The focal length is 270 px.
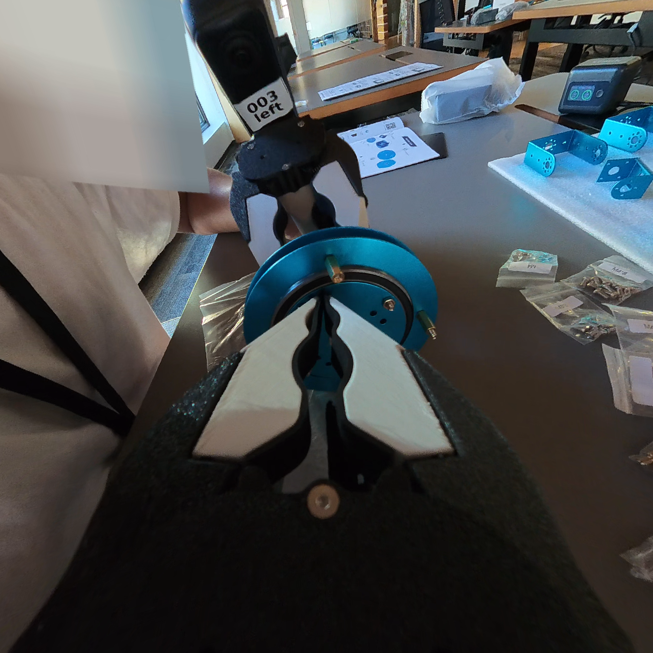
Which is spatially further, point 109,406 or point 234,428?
point 109,406

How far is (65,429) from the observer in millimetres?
189

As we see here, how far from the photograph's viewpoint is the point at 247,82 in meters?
0.18

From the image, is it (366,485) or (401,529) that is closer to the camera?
(401,529)

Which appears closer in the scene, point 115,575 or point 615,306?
point 115,575

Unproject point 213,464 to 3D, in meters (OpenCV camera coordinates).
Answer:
(-0.026, 0.031, 0.062)

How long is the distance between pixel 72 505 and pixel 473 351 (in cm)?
29.4

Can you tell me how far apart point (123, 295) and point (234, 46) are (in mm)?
242

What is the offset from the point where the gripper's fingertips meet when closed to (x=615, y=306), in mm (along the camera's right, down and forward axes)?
(216, 0, 52)

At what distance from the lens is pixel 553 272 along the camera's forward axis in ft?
0.75

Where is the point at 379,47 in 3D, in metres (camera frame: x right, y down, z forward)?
(0.381, -2.024, 1.985)

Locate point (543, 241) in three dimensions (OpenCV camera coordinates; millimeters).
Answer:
(214, -84, 271)

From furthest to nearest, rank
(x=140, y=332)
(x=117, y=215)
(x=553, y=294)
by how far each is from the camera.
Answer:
(x=117, y=215)
(x=140, y=332)
(x=553, y=294)

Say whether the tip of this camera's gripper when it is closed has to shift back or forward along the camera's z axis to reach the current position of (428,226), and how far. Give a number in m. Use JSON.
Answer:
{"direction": "forward", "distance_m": 0.180}

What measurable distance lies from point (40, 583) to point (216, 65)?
1.029 feet

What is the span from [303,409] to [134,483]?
4.0cm

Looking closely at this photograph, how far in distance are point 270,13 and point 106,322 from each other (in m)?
7.11

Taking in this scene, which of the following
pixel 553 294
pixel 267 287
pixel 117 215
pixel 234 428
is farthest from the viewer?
pixel 117 215

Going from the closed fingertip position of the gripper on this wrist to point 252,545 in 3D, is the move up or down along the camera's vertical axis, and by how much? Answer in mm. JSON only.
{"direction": "down", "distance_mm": 52}

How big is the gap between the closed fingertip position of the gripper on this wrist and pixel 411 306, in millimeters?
48

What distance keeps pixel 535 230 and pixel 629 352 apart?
160 mm

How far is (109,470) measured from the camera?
209 millimetres

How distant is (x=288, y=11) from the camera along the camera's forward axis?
16.031 ft

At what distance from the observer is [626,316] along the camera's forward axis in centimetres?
19.5

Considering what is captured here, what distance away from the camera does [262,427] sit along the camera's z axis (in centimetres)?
7.0

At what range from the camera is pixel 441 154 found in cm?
46.4

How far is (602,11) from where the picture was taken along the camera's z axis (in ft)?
3.74
